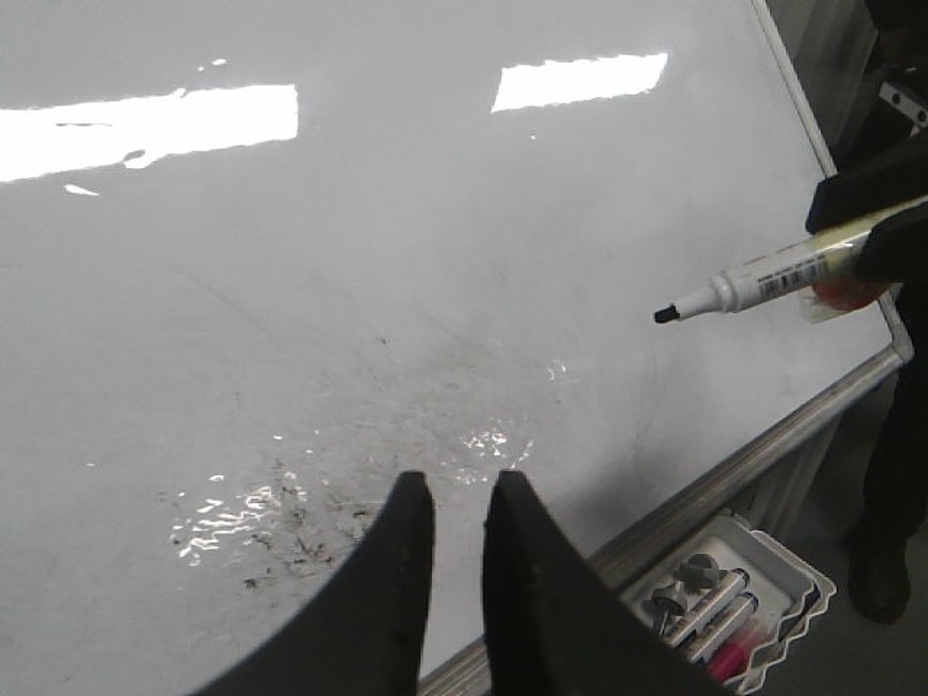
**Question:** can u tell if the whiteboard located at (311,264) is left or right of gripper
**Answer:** left

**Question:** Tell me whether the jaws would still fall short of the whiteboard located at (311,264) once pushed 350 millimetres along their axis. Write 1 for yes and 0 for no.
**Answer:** 0

